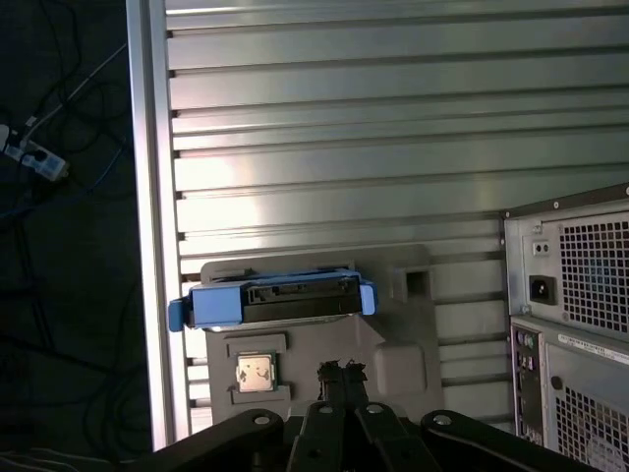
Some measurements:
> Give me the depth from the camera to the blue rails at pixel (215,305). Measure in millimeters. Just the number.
212
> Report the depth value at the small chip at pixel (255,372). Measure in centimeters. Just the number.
34.8
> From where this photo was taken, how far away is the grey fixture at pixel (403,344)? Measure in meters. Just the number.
0.232
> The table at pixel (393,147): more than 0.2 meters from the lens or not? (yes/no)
Yes
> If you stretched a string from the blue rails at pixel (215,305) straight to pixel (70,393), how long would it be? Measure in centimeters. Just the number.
122.9
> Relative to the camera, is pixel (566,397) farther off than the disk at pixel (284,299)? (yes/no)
Yes
